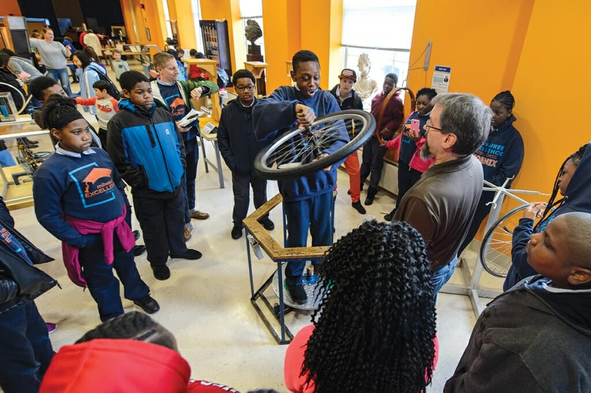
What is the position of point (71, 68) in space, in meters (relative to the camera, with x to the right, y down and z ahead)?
(-8.33, -4.77, 11.08)

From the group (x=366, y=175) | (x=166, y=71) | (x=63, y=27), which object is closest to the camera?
(x=166, y=71)

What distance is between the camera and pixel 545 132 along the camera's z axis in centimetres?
226

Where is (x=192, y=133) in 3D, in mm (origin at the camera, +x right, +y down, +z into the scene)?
(-1109, -680, 3207)

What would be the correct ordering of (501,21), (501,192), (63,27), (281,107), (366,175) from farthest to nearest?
(63,27) > (366,175) > (501,21) > (501,192) > (281,107)

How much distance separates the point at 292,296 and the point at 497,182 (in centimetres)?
192

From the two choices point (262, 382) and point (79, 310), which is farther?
point (79, 310)

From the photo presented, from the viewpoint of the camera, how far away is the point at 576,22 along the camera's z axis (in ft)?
6.38

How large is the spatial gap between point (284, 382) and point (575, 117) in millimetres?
2649

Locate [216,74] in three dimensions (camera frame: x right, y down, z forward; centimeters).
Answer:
(-129, -199, 483)

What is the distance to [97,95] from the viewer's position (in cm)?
288

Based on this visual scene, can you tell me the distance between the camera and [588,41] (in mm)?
1908

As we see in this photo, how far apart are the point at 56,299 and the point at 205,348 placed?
138 centimetres

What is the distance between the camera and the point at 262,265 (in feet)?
9.20

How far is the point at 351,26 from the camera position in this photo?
432 centimetres

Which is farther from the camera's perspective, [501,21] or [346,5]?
[346,5]

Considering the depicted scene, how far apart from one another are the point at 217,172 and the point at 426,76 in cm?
323

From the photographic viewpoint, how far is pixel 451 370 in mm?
1902

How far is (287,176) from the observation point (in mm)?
1257

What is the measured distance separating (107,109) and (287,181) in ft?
7.20

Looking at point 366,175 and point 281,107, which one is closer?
point 281,107

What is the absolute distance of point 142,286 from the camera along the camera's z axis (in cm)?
227

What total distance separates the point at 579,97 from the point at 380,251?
2.37m
